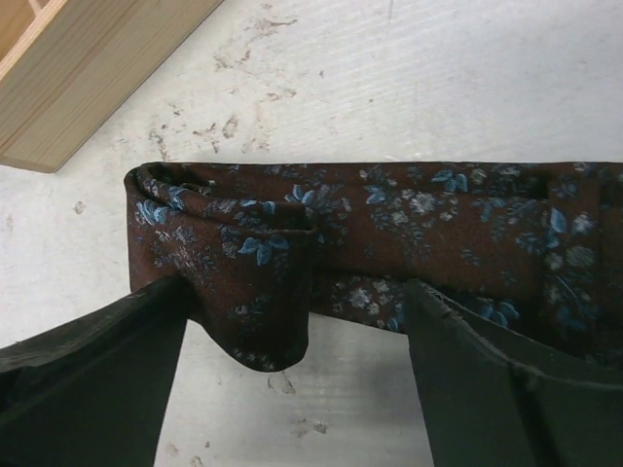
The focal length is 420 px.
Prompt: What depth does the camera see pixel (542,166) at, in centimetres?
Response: Around 13 centimetres

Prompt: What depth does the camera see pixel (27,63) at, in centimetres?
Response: Around 17 centimetres

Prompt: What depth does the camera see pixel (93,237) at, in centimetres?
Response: Around 22 centimetres

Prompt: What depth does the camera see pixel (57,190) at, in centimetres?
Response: Around 23 centimetres

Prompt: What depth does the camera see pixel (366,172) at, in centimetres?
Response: Around 16 centimetres

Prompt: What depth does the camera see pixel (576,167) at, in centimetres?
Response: Around 13 centimetres

